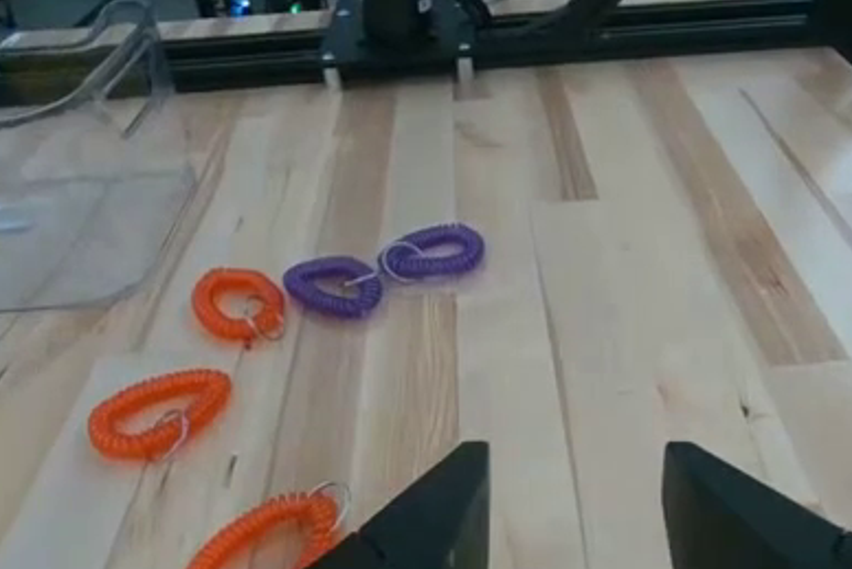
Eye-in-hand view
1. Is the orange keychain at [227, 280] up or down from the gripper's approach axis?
Down
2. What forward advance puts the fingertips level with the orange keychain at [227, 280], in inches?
10.9 inches
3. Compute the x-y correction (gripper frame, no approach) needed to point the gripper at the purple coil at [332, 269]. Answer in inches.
Left by 4.4 inches; down by 1.3 inches
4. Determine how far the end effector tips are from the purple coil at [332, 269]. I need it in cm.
30.6 centimetres
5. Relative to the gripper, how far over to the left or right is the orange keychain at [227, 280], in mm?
Left by 167 millimetres
